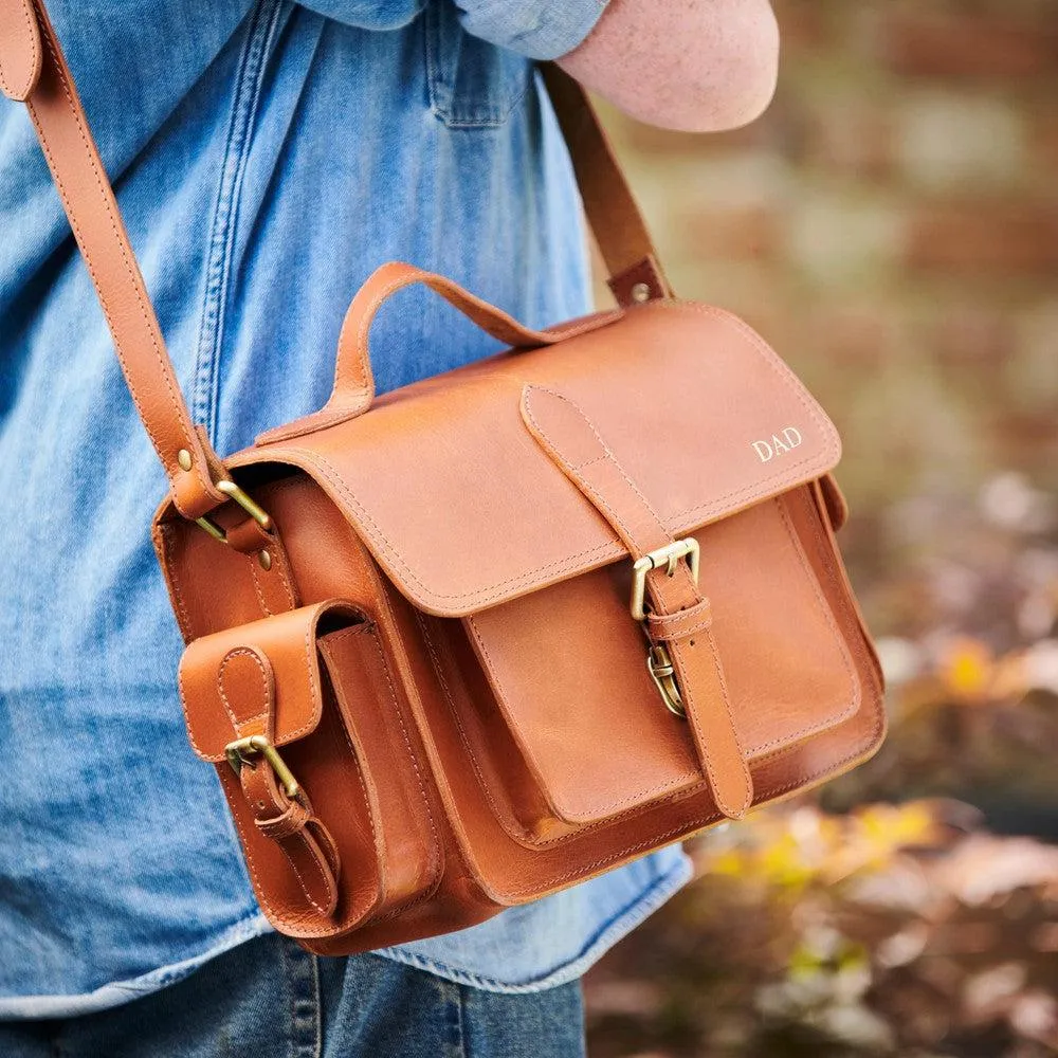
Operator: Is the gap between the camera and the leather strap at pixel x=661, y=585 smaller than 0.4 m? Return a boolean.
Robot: false
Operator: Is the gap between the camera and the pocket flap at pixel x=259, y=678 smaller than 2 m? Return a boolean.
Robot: true
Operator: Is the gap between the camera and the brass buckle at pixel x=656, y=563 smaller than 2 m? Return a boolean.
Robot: true
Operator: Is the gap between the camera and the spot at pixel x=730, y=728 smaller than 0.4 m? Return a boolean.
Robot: false
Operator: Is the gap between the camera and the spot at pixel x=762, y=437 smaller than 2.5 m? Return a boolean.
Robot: true
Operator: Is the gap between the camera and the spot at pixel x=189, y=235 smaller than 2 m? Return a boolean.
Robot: true
